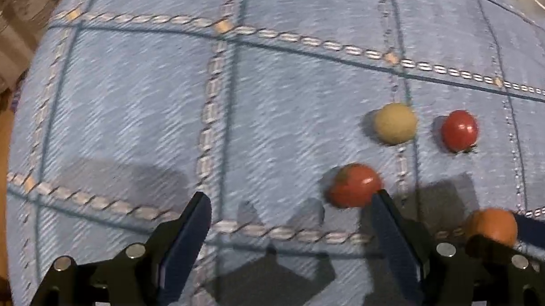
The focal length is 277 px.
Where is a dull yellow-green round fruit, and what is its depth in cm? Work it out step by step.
Pixel: (395, 124)
Endpoints: (385, 104), (404, 143)
Size in the image = √((404 - 385)² + (143 - 104)²) = 43 px
True size ≈ 2.7 cm
Distance = focal length × true size / size in the image = 277 × 2.7 / 43 = 17.4 cm
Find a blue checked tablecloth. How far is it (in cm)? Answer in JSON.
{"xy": [294, 30], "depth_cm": 19.4}
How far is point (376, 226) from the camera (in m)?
0.11
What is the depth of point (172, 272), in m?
0.07
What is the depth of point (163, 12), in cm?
17.8
